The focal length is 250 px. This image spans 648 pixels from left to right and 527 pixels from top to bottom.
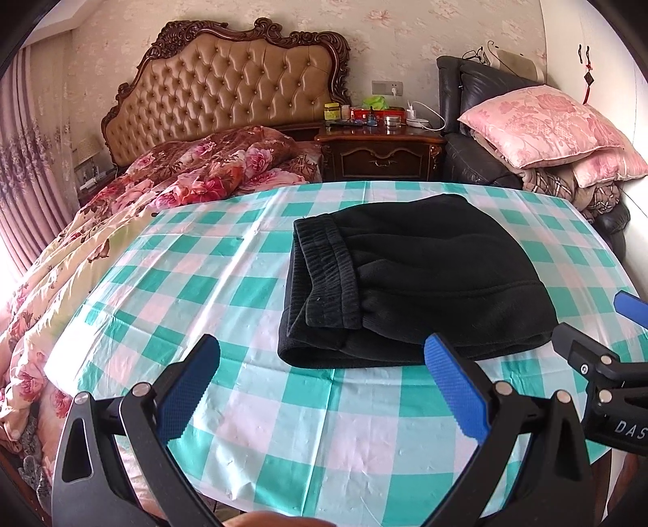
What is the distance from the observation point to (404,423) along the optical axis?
7.35 inches

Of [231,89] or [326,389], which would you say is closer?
[326,389]

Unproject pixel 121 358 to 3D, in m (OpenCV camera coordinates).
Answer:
(-0.301, 0.136, 0.265)

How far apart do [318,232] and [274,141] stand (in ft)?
3.193

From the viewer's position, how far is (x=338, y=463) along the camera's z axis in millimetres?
168

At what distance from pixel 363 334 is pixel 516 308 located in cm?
14.8

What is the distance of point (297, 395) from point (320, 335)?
7.4 centimetres

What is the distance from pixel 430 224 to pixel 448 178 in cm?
79.2

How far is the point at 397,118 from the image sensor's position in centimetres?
100.3

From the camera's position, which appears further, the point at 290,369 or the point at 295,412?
the point at 290,369

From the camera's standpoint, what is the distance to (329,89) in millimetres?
1122

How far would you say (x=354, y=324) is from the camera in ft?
0.649

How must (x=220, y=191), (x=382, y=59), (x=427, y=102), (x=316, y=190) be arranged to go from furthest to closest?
(x=427, y=102) → (x=382, y=59) → (x=220, y=191) → (x=316, y=190)

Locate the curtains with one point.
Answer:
(20, 191)

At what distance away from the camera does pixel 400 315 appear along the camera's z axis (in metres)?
0.193

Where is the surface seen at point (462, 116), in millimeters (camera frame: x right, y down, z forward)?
(619, -671, 834)

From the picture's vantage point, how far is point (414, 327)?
18.9cm

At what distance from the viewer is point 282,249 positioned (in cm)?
40.4
